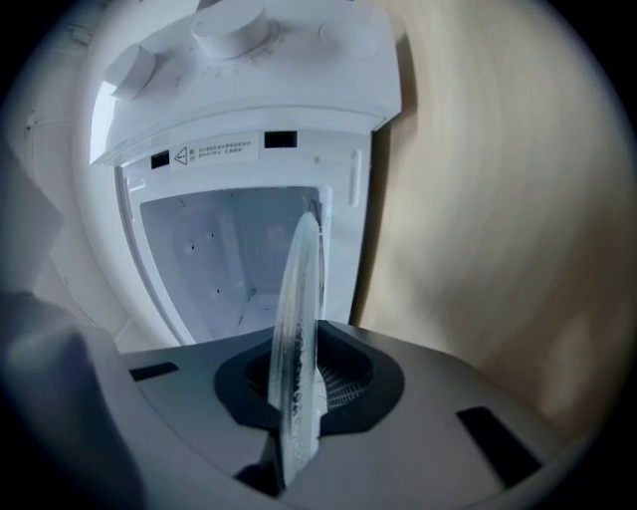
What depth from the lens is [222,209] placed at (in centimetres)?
27.2

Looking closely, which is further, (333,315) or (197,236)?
(197,236)

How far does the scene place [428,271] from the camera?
0.246 ft

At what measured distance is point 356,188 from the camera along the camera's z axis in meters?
0.105

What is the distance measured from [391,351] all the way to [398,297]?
4.8 cm

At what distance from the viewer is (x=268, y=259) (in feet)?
1.311

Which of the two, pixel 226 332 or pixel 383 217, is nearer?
pixel 383 217

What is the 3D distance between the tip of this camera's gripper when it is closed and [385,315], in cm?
6.5

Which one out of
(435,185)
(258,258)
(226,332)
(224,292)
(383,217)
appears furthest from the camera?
(258,258)

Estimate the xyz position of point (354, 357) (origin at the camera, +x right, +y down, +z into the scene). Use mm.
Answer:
(19, 55, 68)

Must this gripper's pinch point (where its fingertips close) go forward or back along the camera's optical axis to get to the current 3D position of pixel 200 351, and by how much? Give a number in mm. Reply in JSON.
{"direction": "back", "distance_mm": 52}

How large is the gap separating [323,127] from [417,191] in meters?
0.074

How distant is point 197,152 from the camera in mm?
79

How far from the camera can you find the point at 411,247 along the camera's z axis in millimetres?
88

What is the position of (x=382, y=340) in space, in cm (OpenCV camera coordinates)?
(3.7, 5.0, 7.4)

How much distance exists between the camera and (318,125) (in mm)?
83

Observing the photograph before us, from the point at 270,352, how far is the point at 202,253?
0.239m

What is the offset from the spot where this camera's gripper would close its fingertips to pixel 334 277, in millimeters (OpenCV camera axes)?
(22, -30, 29)

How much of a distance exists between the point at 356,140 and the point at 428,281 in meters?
0.104

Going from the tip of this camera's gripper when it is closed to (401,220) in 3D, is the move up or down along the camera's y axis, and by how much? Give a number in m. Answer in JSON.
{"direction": "up", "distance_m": 0.075}

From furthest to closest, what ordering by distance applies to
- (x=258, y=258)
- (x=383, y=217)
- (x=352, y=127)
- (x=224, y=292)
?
(x=258, y=258), (x=224, y=292), (x=383, y=217), (x=352, y=127)

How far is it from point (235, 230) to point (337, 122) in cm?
32.8

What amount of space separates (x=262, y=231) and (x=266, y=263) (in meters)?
0.092

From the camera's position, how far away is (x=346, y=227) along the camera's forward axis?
117mm

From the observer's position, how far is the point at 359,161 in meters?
0.097

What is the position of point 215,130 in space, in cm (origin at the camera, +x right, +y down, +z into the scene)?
(-6.9, -8.1, 7.3)

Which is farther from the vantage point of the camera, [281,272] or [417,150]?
[281,272]
